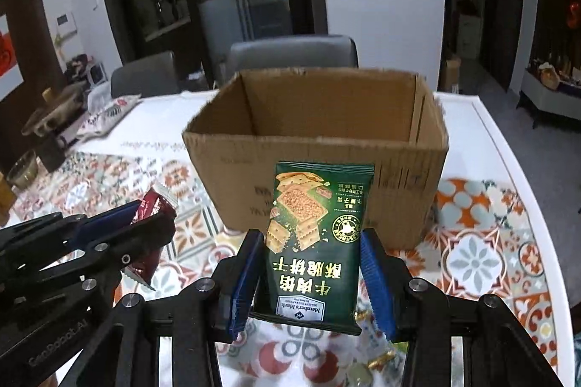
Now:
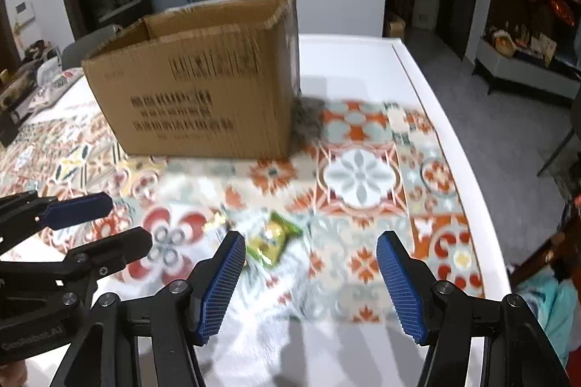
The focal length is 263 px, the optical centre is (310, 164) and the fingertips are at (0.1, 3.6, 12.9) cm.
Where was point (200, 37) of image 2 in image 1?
[375, 148]
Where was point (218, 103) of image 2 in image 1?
[371, 209]
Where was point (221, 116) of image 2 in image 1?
[368, 218]
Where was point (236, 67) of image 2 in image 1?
[404, 183]
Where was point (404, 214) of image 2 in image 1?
[509, 296]
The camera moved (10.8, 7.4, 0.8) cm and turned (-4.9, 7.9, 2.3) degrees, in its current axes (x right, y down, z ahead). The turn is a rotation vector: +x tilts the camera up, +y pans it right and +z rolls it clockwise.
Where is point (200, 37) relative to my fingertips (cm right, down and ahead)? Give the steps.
Match in image 1: (375, 148)
Lens distortion: too large to triangulate
Estimated depth ≈ 17.8 cm
Right of the camera ≈ -8.8 cm
Down from the camera ≈ -10.2 cm
Offset = (right, down, depth) − fingertips = (-8.8, -10.2, 17.8) − (0.1, 3.6, 12.9) = (-8.9, -13.8, 4.9) cm
Would the fingertips close on that exact spot? no
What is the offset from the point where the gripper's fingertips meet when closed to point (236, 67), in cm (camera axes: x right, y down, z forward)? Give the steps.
Match in image 1: (404, 183)
Lens distortion: too large to triangulate
Estimated depth ≈ 19.9 cm
Right of the camera ≈ -6.1 cm
Down from the camera ≈ -8.0 cm
Offset = (right, down, depth) − fingertips = (-6.1, -8.0, 19.9) − (0.1, 3.6, 12.9) = (-6.2, -11.6, 7.0) cm
Would the fingertips close on that exact spot? no
